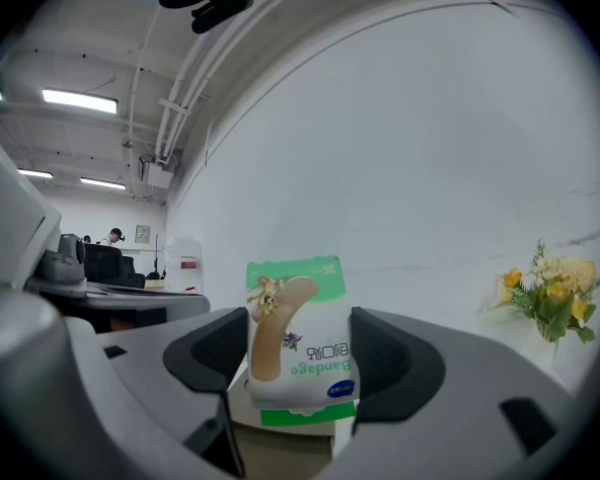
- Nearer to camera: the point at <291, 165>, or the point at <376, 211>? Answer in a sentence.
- Between the point at <291, 165> and the point at <376, 211>, the one that comes first in depth is the point at <376, 211>.
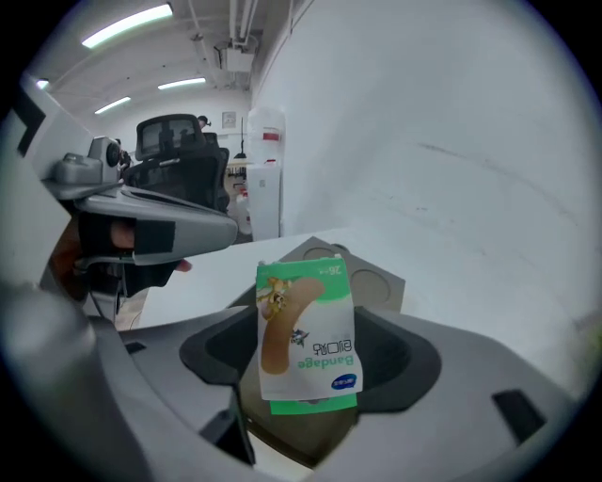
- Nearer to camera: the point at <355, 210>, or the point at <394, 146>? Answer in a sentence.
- Between the point at <355, 210> and the point at <394, 146>, the one that comes first in depth is the point at <394, 146>.
